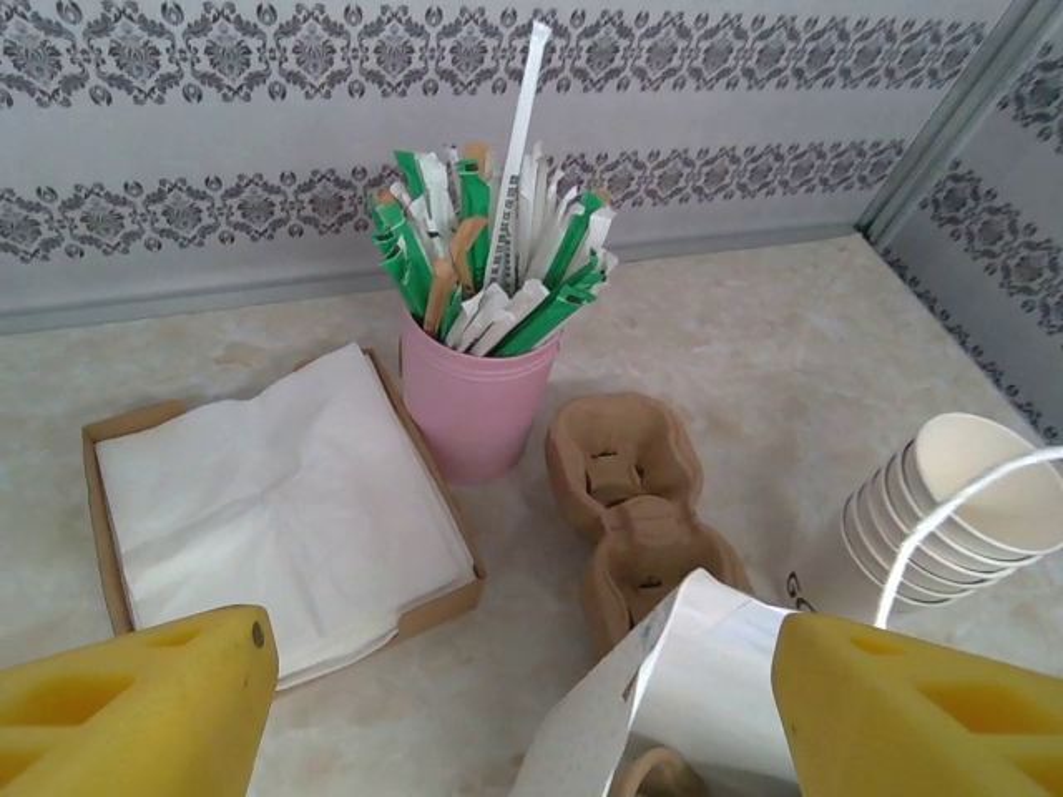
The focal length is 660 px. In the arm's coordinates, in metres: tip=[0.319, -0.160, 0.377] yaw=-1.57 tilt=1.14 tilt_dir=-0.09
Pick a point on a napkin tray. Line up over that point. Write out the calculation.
Napkin tray: at (266, 500)
Where the gripper would land: below the picture
Error right in the picture ≈ -0.113 m
Error up in the picture ≈ 0.186 m
Picture right, in the arm's axes = (cos(yaw), sin(yaw)) = (cos(-1.57), sin(-1.57)) = (0.001, -1.000)
Picture up, in the arm's axes = (-sin(yaw), cos(yaw)) = (1.000, 0.001)
Move = error right × picture right + error up × picture up = -0.113 × (0.001, -1.000) + 0.186 × (1.000, 0.001) = (0.186, 0.113) m
Target = tip + move = (0.319, -0.160) + (0.186, 0.113) = (0.505, -0.047) m
Distance to move = √(0.186² + 0.113²) = 0.218 m
Lined up before the move (within 0.02 m)? 0.218 ≥ 0.02, so no
